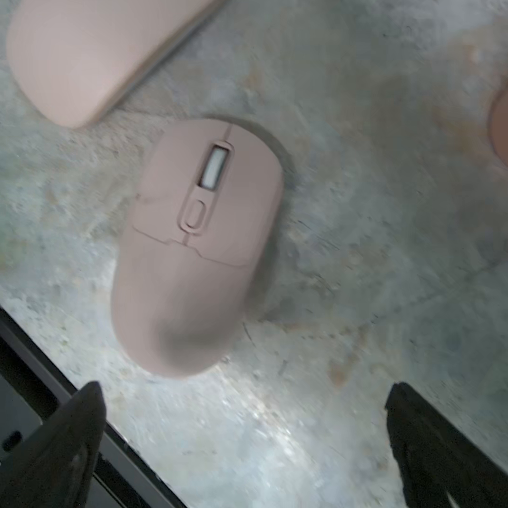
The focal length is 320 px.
### Teleop here, how wide is the rounded pink mouse located at 198,244 so I can set the jaws (millimeters)?
56

### Now find how far the rounded pink mouse located at 198,244 is from the flat pink mouse located at 119,22. Give it in millimeters.
94

### In this picture, how far from the camera is the flat pink mouse located at 119,22 (millimeters)?
135

